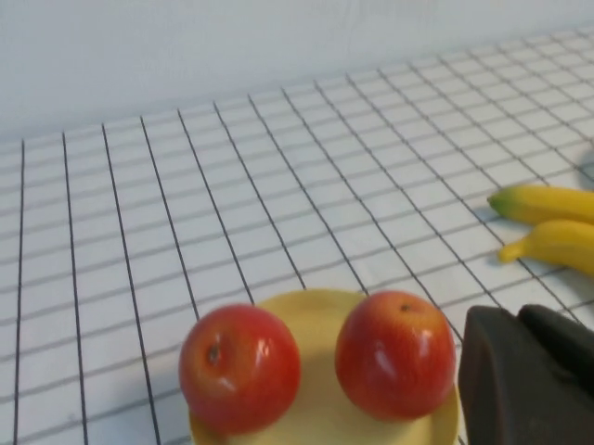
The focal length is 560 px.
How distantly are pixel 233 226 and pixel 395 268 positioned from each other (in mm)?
168

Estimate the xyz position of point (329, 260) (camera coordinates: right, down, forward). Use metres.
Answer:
(0.034, 0.029, 0.517)

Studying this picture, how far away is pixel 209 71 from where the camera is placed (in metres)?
0.719

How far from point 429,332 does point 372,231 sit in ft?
0.688

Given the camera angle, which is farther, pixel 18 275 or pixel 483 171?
pixel 483 171

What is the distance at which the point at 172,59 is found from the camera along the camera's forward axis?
2.269ft

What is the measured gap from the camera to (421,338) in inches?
13.43

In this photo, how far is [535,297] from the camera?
0.466m

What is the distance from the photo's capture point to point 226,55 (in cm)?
71.2

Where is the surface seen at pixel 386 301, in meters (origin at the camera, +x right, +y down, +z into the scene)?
(0.060, 0.047, 0.365)

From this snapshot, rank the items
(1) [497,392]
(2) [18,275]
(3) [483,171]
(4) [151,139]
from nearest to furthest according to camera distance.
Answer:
(1) [497,392]
(2) [18,275]
(3) [483,171]
(4) [151,139]

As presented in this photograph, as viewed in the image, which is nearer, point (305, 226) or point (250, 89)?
point (305, 226)

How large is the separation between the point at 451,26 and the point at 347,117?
0.236m

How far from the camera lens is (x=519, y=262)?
498mm

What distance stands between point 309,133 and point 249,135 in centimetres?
7.4

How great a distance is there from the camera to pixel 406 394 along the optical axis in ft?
1.111

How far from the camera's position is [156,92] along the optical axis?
0.711m

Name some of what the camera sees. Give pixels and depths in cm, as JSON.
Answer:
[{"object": "yellow plate", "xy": [306, 311], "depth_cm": 46.3}, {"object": "apples", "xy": [239, 366], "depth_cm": 34.1}]
